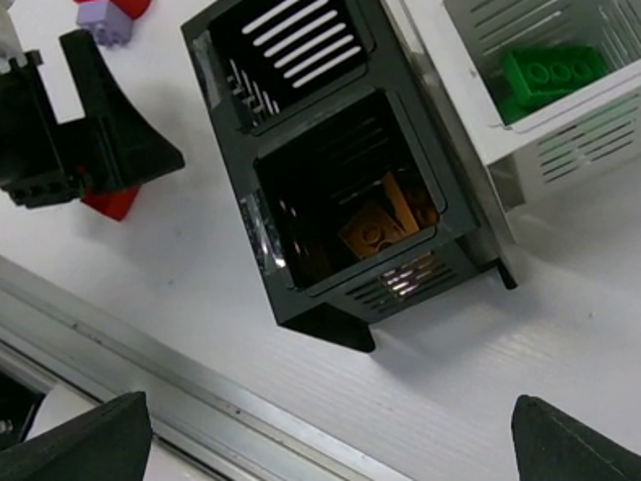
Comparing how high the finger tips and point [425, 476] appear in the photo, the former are higher.
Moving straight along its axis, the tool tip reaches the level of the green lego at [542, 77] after 24.7 cm.
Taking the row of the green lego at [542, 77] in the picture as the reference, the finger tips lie below it.
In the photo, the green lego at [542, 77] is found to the right of the gripper.
